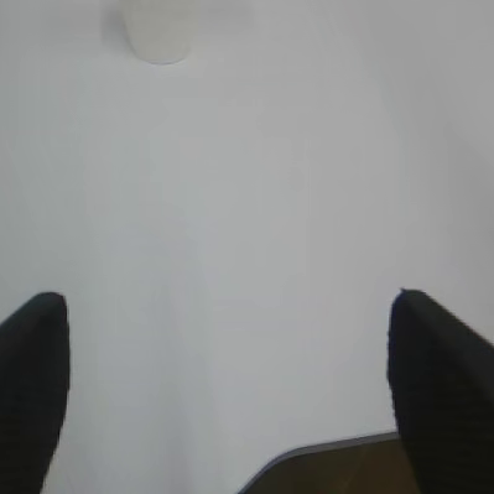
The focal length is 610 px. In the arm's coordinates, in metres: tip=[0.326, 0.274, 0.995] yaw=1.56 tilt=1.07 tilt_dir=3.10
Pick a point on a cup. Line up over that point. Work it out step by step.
Cup: at (157, 0)
Going straight down, the gripper lands: below the picture
Gap right in the picture ≈ -0.044 m
Gap up in the picture ≈ 0.355 m
Picture right, in the arm's axes = (cos(yaw), sin(yaw)) = (cos(1.56), sin(1.56)) = (0.011, 1.000)
Picture up, in the arm's axes = (-sin(yaw), cos(yaw)) = (-1.000, 0.011)
Move = gap right · picture right + gap up · picture up = -0.044 · (0.011, 1.000) + 0.355 · (-1.000, 0.011) = (-0.355, -0.040) m
Goal = tip + move = (0.326, 0.274) + (-0.355, -0.040) = (-0.029, 0.234) m
Distance to move = √((-0.355)² + (-0.040)²) = 0.357 m
Lined up before moving (within 0.02 m)? 0.357 ≥ 0.02, so no
